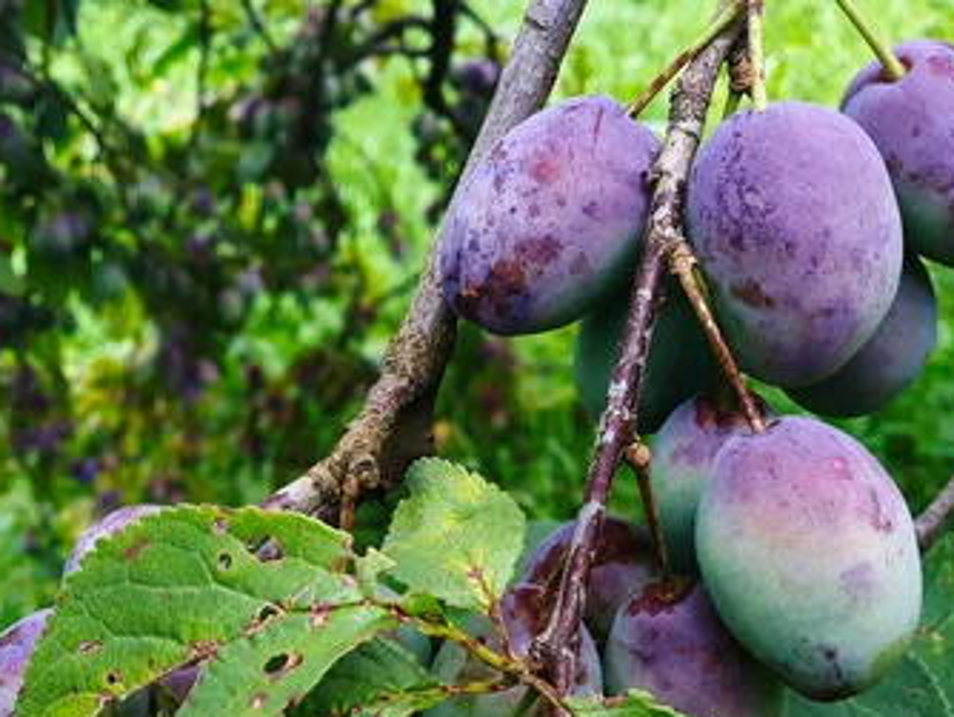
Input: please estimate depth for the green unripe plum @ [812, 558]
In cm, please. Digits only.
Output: 36.7
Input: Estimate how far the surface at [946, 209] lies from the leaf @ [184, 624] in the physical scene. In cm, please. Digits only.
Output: 14.9
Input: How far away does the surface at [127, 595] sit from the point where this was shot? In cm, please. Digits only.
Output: 36.5
